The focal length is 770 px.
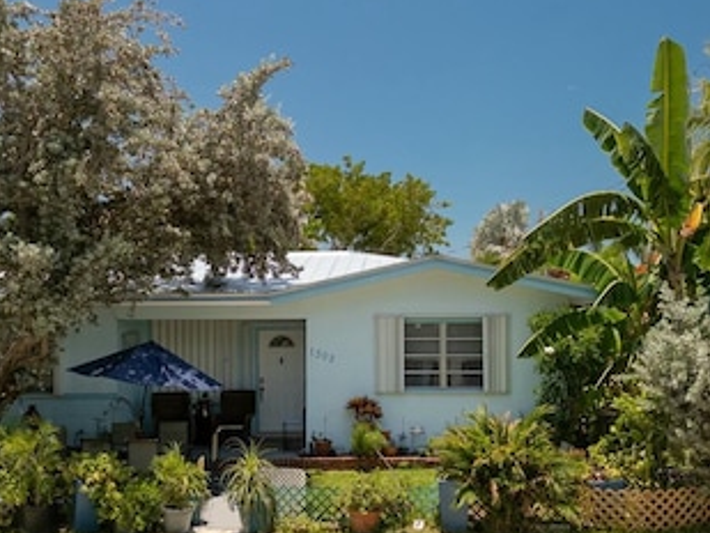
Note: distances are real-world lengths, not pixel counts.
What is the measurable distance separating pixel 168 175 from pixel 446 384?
6345 mm

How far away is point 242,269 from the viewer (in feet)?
51.8

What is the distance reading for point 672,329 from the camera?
375 inches

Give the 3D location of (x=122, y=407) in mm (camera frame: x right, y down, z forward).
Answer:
(-4592, 2823, 15225)

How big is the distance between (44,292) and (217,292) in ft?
14.7

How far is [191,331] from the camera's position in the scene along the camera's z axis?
638 inches

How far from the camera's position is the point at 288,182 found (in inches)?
531

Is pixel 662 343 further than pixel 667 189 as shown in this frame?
No

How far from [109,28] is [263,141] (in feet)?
9.40

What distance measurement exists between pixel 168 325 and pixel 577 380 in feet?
27.2

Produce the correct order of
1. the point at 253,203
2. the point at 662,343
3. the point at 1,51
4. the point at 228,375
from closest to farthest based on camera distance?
the point at 662,343 → the point at 1,51 → the point at 253,203 → the point at 228,375

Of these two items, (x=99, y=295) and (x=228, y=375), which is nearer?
(x=99, y=295)

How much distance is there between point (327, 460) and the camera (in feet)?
44.8

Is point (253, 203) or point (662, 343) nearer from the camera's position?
point (662, 343)

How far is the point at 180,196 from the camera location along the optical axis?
40.5ft

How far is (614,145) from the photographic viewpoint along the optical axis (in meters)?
11.7

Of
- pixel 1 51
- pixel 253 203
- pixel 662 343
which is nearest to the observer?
pixel 662 343

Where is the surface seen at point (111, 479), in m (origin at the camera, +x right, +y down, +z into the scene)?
(-3.05, 2.68, 9.58)

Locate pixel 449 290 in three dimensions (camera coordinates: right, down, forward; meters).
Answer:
(1.76, 0.47, 14.35)

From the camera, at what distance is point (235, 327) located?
53.0ft

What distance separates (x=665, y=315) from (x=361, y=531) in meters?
4.65

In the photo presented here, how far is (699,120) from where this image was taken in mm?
18832

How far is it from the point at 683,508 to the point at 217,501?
624cm
